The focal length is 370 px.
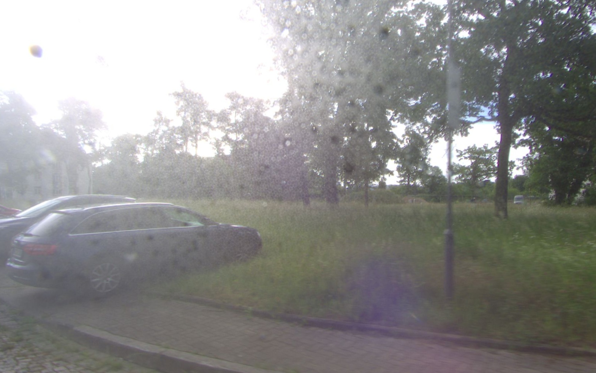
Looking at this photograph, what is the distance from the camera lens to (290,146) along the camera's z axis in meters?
28.3

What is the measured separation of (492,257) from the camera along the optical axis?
5.63m

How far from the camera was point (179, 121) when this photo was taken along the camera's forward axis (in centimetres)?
6097

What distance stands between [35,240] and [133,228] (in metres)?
2.00

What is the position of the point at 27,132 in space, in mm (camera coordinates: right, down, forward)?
(-43089, -8235, 62401)

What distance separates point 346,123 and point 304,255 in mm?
28067

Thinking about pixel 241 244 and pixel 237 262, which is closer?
pixel 237 262

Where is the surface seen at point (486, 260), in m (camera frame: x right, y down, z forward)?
(2.89, 1.09, 5.55)

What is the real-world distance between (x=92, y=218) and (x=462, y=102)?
584 centimetres

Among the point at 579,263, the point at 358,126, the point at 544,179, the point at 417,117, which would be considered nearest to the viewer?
the point at 579,263

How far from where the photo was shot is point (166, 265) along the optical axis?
22.3 feet

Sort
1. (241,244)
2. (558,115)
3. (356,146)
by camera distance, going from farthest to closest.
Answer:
(356,146) → (558,115) → (241,244)

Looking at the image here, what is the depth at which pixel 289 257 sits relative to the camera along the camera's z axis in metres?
6.39

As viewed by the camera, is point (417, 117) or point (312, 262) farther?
point (417, 117)

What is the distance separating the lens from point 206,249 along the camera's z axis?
737 cm

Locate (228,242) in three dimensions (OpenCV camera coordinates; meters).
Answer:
(-1.43, 1.12, 7.79)

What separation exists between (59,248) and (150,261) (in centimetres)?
138

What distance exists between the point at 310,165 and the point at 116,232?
27.4 metres

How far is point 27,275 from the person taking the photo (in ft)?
18.1

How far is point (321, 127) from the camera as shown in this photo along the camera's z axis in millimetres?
31497

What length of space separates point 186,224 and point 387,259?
4.13 metres

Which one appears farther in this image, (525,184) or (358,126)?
(525,184)

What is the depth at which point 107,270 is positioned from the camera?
6082mm
